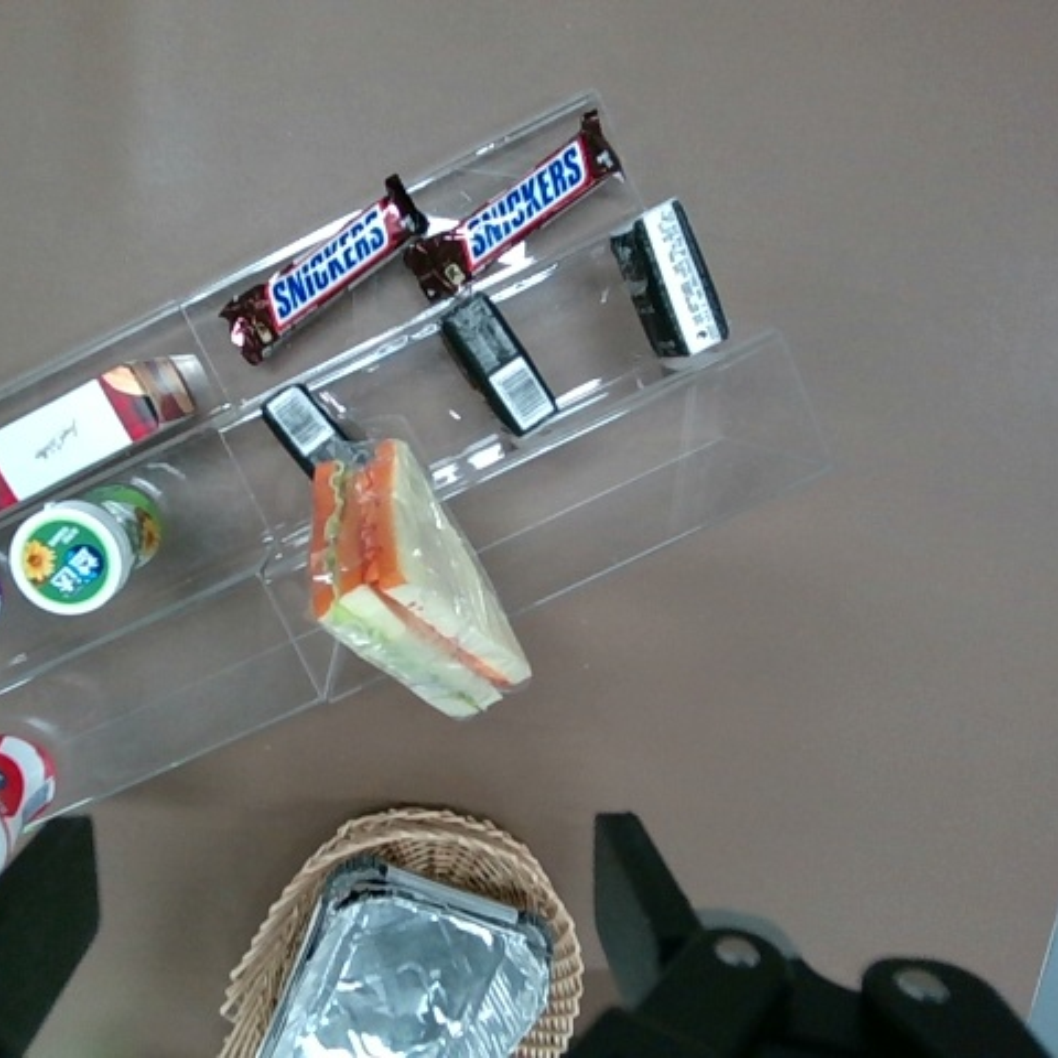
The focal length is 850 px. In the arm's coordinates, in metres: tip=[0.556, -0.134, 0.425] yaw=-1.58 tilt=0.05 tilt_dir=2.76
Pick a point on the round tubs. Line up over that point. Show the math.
Round tubs: pixel (78, 552)
Going straight down, the gripper lands at: (390, 593)
Gap right in the image: about -0.156 m
Gap up in the image: about 0.002 m
Image right, in the arm's axes = (cos(yaw), sin(yaw)) = (cos(-1.58), sin(-1.58)) = (-0.009, -1.000)
Image up, in the arm's axes = (-sin(yaw), cos(yaw)) = (1.000, -0.009)
Move = gap right * image right + gap up * image up = -0.156 * (-0.009, -1.000) + 0.002 * (1.000, -0.009) = (0.003, 0.156) m
New position = tip + move = (0.556, -0.134) + (0.003, 0.156) = (0.559, 0.022) m
Distance to move = sqrt(0.003^2 + 0.156^2) = 0.156 m
Lined up already (within 0.02 m)? 0.156 >= 0.02, so no
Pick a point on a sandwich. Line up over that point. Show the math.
Sandwich: pixel (408, 578)
Going straight down, the gripper lands at: (390, 593)
Gap right in the image: about 0.007 m
Gap up in the image: about 0.005 m
Image right, in the arm's axes = (cos(yaw), sin(yaw)) = (cos(-1.58), sin(-1.58)) = (-0.009, -1.000)
Image up, in the arm's axes = (-sin(yaw), cos(yaw)) = (1.000, -0.009)
Move = gap right * image right + gap up * image up = 0.007 * (-0.009, -1.000) + 0.005 * (1.000, -0.009) = (0.005, -0.007) m
New position = tip + move = (0.556, -0.134) + (0.005, -0.007) = (0.561, -0.141) m
Distance to move = sqrt(0.005^2 + (-0.007)^2) = 0.009 m
Lined up already (within 0.02 m)? 0.009 < 0.02, so yes
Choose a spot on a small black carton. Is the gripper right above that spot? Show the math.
Small black carton: pixel (298, 419)
Going straight down, the gripper lands at: (390, 593)
Gap right in the image: about -0.050 m
Gap up in the image: about 0.062 m
Image right, in the arm's axes = (cos(yaw), sin(yaw)) = (cos(-1.58), sin(-1.58)) = (-0.009, -1.000)
Image up, in the arm's axes = (-sin(yaw), cos(yaw)) = (1.000, -0.009)
Move = gap right * image right + gap up * image up = -0.050 * (-0.009, -1.000) + 0.062 * (1.000, -0.009) = (0.062, 0.049) m
New position = tip + move = (0.556, -0.134) + (0.062, 0.049) = (0.618, -0.085) m
Distance to move = sqrt(0.062^2 + 0.049^2) = 0.079 m
Lined up (within 0.02 m)? 0.079 >= 0.02, so no
